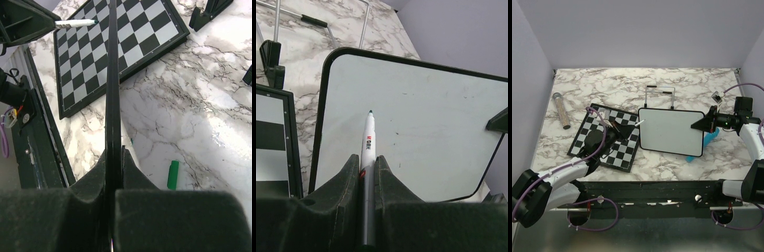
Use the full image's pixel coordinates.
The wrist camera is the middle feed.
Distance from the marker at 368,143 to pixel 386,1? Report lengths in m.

about 0.774 meters

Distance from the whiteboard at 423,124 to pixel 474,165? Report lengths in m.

about 0.151 meters

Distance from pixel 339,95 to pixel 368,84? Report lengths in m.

about 0.030 meters

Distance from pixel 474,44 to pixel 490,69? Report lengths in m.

about 0.094 meters

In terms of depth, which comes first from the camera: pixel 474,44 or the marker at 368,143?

the marker at 368,143

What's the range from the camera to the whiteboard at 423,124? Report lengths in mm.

about 273 millimeters

